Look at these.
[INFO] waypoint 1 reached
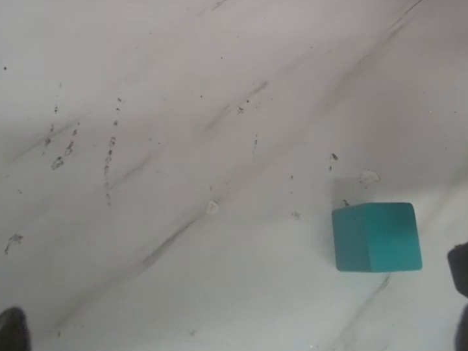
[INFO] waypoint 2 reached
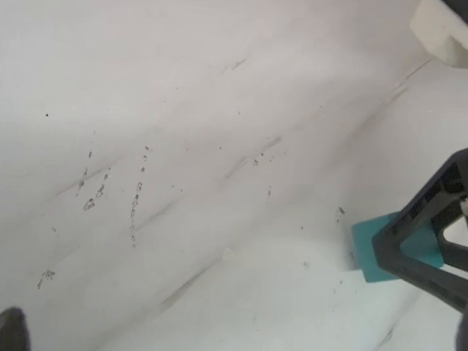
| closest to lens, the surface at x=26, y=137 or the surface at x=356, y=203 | the surface at x=26, y=137 |
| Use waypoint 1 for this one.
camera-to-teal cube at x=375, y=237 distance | 21.5 centimetres |
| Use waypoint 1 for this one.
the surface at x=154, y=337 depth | 20.9 centimetres |
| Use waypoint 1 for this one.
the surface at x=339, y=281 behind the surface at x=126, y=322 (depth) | 3.3 centimetres |
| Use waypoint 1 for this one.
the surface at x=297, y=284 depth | 23.2 centimetres |
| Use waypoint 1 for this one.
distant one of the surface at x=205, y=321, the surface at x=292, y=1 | the surface at x=292, y=1 |
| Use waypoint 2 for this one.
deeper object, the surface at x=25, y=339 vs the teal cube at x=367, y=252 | the teal cube at x=367, y=252 |
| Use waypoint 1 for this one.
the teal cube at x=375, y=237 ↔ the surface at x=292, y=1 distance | 13.9 centimetres |
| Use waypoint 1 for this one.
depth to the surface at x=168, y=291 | 21.3 centimetres |
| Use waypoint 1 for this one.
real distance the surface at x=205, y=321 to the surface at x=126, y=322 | 3.5 centimetres |
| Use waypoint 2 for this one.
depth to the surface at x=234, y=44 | 27.7 centimetres |
